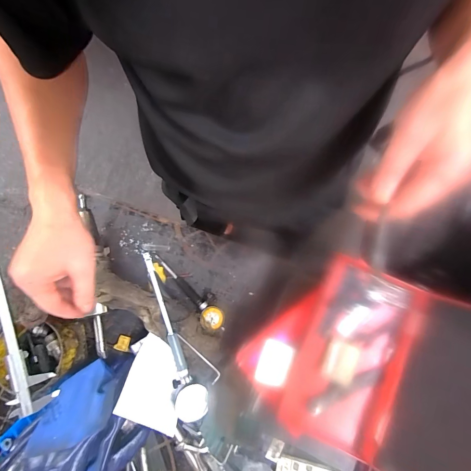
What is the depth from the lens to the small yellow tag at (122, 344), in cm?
49.3
